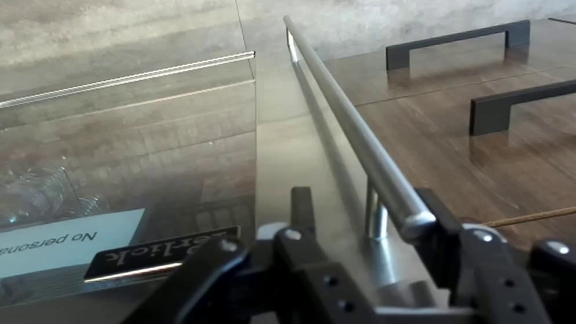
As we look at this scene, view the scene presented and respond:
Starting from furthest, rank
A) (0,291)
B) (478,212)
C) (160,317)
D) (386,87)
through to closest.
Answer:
(386,87) → (478,212) → (0,291) → (160,317)

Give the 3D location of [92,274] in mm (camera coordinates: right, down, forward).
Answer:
(-99, 58, 213)

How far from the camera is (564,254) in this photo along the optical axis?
11.5 centimetres

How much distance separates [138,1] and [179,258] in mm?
738

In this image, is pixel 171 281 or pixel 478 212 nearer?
pixel 171 281

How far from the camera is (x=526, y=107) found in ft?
1.48

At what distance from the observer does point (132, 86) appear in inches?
27.93

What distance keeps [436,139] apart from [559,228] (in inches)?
6.40

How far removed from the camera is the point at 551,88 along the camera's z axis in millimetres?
401

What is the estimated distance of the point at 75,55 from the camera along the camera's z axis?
85.2cm

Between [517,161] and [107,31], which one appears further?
[107,31]

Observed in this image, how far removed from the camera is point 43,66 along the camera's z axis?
85.5 centimetres

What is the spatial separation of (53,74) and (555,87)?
865mm

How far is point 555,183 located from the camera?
0.32 metres

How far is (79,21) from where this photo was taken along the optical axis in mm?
826

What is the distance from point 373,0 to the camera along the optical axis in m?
0.85

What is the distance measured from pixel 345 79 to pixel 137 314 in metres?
0.62

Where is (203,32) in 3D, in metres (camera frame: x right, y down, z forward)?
(-0.168, -0.257, 0.853)

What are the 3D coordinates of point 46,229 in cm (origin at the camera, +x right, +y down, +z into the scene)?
(-17.7, 4.9, 30.9)

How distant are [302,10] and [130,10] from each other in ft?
1.09

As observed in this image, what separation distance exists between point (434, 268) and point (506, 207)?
184mm

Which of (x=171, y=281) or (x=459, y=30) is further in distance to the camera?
(x=459, y=30)

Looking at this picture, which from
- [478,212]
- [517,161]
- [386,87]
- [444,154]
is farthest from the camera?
[386,87]
